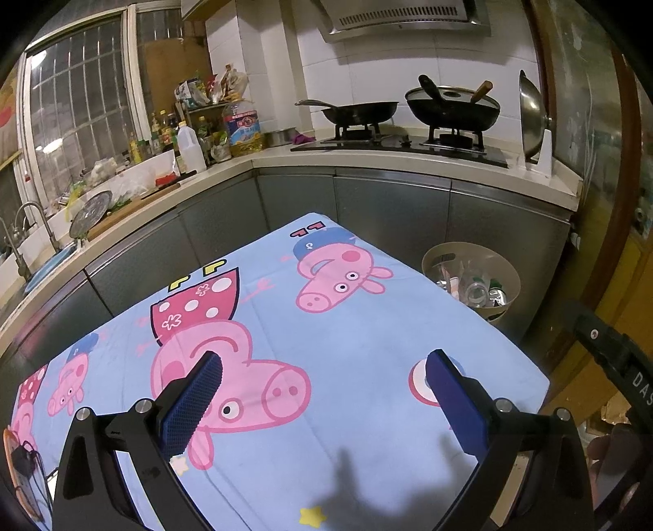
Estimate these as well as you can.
Subtracting the depth of the light blue cartoon-pig cloth at pixel (351, 351) from that of the surface at (164, 215) gives 384 mm.
From the viewpoint of this photo, the surface at (367, 338) is 327 mm away.
Between the surface at (294, 77) and the light blue cartoon-pig cloth at pixel (351, 351), the distance is 1372 mm.
The image puts the surface at (156, 133) at a depth of 965 mm.
